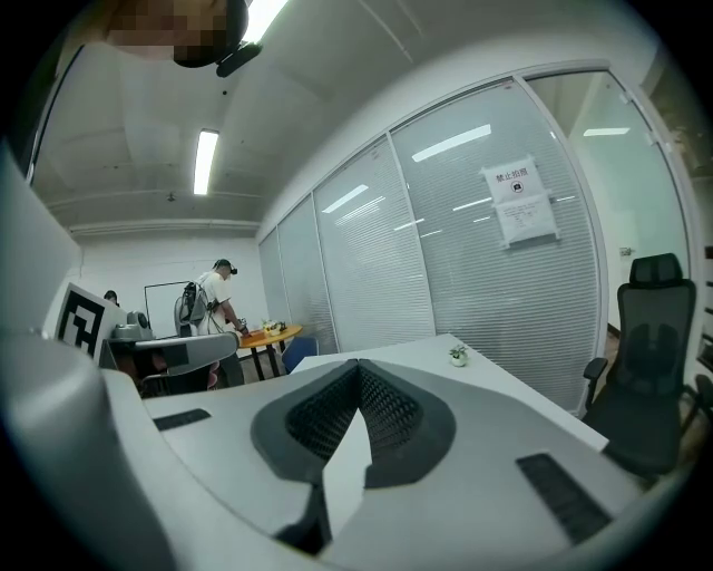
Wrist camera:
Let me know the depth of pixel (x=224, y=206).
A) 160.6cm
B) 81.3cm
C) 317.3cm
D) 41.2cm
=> C
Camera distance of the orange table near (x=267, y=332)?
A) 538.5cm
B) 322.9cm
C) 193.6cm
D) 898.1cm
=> C
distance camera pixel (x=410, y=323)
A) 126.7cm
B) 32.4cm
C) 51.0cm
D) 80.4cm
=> A
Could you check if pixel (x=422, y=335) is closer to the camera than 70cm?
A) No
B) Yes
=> A
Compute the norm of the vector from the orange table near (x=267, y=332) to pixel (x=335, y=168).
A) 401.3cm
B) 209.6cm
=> B
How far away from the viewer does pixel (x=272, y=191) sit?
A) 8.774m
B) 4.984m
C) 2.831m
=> C
